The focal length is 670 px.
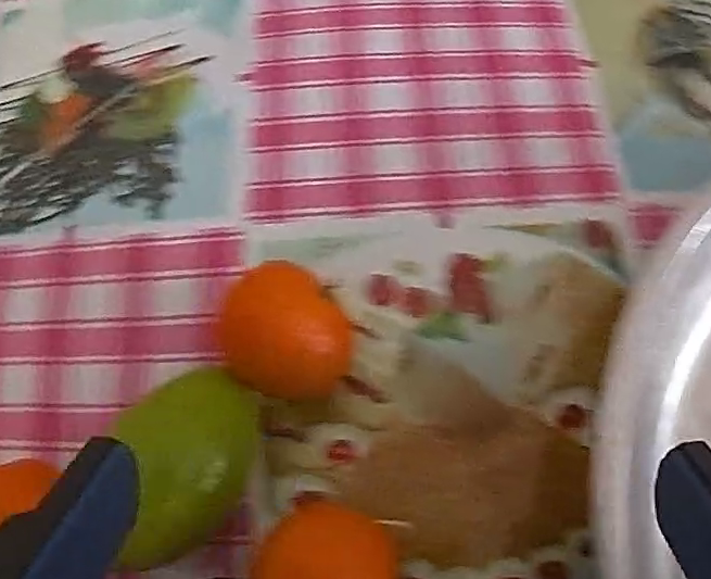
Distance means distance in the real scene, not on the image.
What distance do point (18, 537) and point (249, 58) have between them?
191 mm

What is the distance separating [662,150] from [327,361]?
141mm

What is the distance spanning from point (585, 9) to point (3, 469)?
256mm

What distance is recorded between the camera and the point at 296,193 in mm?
209

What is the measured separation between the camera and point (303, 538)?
0.139 meters

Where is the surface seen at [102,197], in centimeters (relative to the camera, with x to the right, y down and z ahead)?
(-8.5, -3.0, 21.1)

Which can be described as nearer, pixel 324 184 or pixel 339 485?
pixel 339 485

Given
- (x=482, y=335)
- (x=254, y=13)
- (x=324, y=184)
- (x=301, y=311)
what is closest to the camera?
(x=301, y=311)

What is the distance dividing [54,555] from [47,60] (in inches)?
8.48

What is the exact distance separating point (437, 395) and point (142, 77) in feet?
0.514

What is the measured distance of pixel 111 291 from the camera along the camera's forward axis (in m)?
0.197

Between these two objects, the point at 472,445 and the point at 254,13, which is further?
the point at 254,13

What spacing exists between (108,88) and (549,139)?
162mm

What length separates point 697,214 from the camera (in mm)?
166

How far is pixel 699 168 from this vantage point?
209 millimetres

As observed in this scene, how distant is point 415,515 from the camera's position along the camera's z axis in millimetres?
170

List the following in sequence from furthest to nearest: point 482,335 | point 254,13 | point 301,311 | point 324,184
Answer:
point 254,13, point 324,184, point 482,335, point 301,311

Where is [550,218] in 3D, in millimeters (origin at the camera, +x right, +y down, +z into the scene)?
(61, -22, 203)

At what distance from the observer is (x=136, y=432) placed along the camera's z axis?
15.0 cm

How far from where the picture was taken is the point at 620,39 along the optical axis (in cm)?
23.2

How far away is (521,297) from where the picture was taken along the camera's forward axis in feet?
0.632

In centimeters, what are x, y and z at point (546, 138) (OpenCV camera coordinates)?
(6.5, -5.1, 21.6)

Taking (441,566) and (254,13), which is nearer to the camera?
(441,566)
